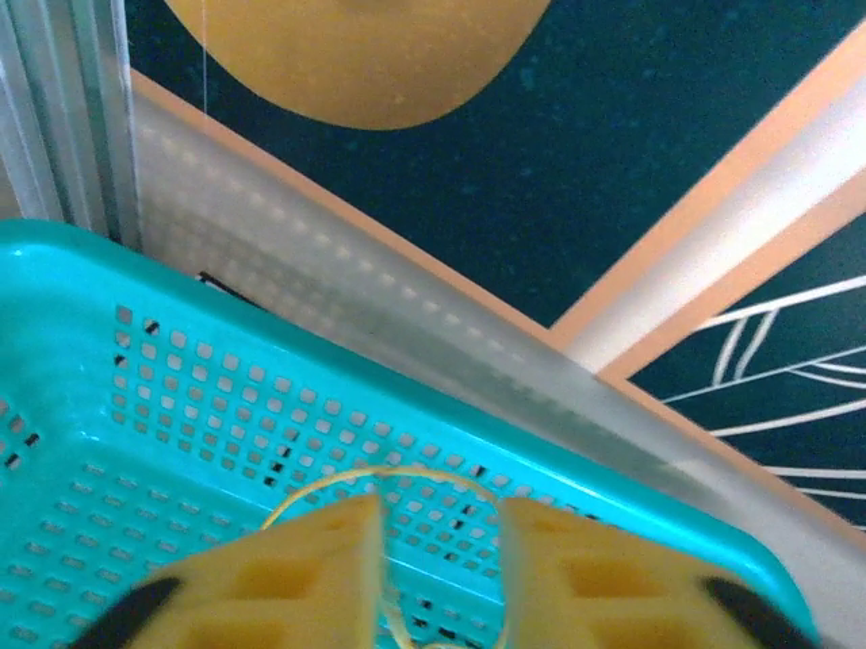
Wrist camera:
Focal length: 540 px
Is 410 mm more than the distance from the fingertips to the pale blue perforated plastic basket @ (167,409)? Answer yes or no.
yes
